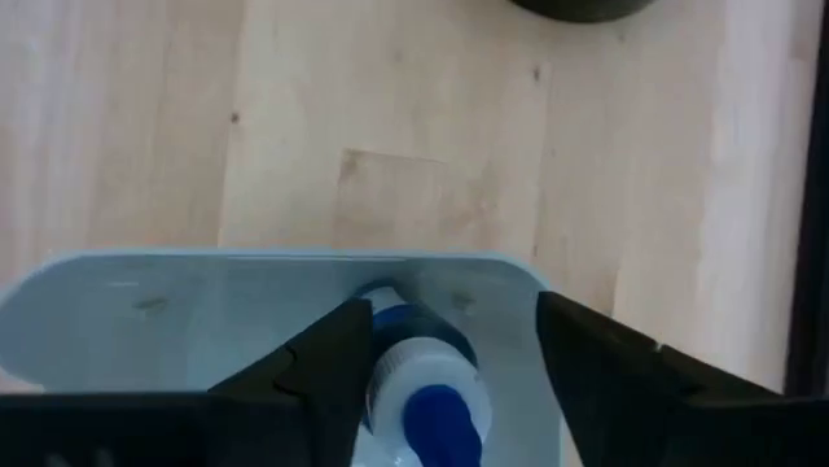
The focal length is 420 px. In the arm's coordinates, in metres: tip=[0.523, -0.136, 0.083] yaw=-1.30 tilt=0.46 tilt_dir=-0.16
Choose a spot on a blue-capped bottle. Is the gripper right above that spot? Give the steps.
Blue-capped bottle: at (421, 388)
Where the gripper would land: (406, 288)
Error right in the picture ≈ -0.013 m (measured parallel to the ground, though from here the point appears right of the landing spot)
Error up in the picture ≈ -0.015 m
Picture right, in the arm's axes = (cos(yaw), sin(yaw)) = (cos(-1.30), sin(-1.30)) = (0.267, -0.964)
Picture up, in the arm's axes = (-sin(yaw), cos(yaw)) = (0.964, 0.267)
Move = error right * picture right + error up * picture up = -0.013 * (0.267, -0.964) + (-0.015) * (0.964, 0.267) = (-0.018, 0.009) m
Target = tip + move = (0.523, -0.136) + (-0.018, 0.009) = (0.505, -0.127) m
Length of the move = sqrt((-0.018)^2 + 0.009^2) = 0.02012 m
Lined up (within 0.02 m)? 0.02012 >= 0.02, so no
